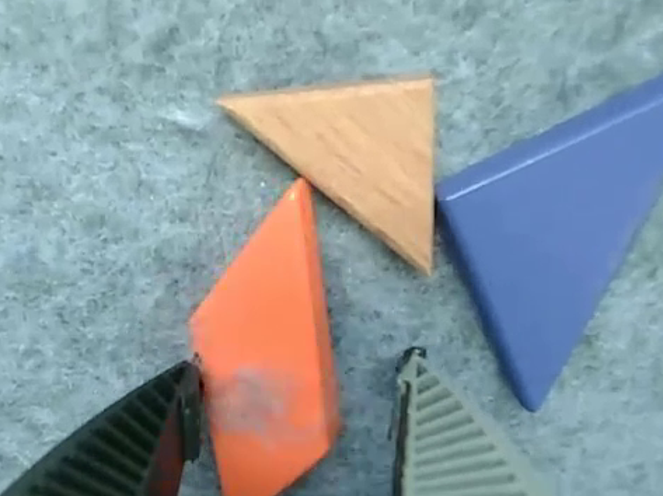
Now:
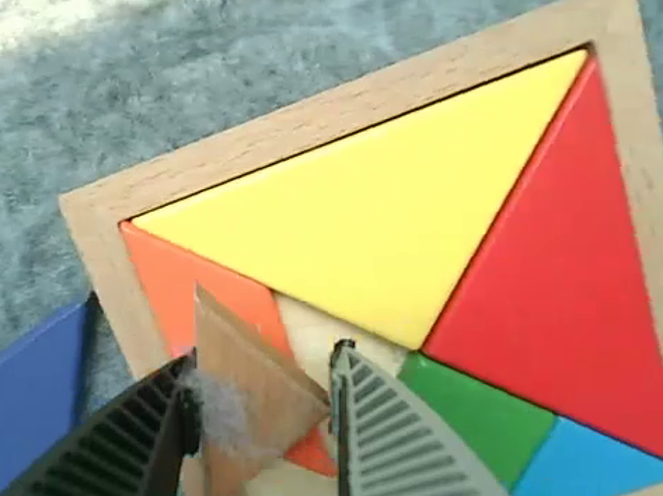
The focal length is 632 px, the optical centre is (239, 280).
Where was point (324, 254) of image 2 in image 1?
out of view
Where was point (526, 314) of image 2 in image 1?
out of view
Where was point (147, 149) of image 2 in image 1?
out of view
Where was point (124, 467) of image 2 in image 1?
on the gripper
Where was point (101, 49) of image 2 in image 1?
out of view
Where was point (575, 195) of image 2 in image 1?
out of view
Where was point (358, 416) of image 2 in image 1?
on the gripper
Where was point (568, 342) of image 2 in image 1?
out of view
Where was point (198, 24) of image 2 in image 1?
out of view
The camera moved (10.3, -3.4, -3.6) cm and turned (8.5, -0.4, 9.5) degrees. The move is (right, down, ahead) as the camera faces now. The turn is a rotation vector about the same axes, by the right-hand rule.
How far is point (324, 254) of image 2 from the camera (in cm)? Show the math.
Match in image 1: out of view, so can't triangulate
Depth: about 13.3 cm
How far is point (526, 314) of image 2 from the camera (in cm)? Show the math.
Match in image 1: out of view, so can't triangulate
Depth: about 13.5 cm
